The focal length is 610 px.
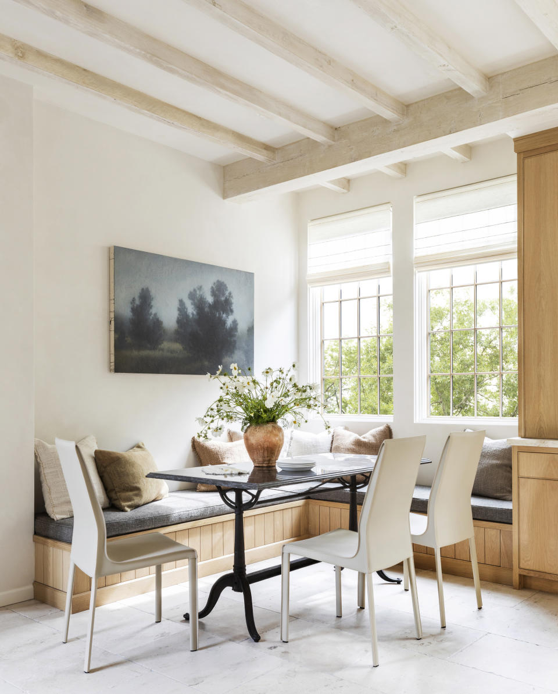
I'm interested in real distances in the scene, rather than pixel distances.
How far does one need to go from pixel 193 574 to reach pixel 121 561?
0.36m

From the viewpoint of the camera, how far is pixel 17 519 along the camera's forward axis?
3637 millimetres

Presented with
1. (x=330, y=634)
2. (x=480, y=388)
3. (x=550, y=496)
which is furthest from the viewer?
(x=480, y=388)

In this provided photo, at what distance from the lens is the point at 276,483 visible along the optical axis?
292cm

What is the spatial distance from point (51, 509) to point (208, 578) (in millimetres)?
1112

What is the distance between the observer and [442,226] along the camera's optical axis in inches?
201

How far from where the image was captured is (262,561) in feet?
14.7

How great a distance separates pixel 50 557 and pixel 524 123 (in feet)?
12.6

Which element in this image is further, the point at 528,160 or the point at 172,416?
the point at 172,416

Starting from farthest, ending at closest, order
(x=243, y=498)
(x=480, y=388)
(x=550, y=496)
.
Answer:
(x=480, y=388) → (x=243, y=498) → (x=550, y=496)

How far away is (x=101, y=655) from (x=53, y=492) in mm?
1142

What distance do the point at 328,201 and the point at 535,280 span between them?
2.40m

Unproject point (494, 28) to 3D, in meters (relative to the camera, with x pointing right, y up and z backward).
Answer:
(1.15, 1.69, -3.27)

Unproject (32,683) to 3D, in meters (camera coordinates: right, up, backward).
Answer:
(-1.04, -1.41, -2.58)

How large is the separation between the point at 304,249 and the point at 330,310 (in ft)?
2.16

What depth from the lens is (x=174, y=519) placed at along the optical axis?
3842 millimetres

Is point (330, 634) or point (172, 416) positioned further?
point (172, 416)

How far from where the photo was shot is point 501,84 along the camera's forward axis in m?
3.68

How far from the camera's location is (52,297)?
161 inches

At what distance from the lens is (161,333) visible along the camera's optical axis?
4719 millimetres

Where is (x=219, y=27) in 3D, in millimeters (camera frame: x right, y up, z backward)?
(-315, 1690, -3256)

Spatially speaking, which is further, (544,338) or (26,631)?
(544,338)

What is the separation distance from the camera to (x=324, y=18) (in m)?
3.18
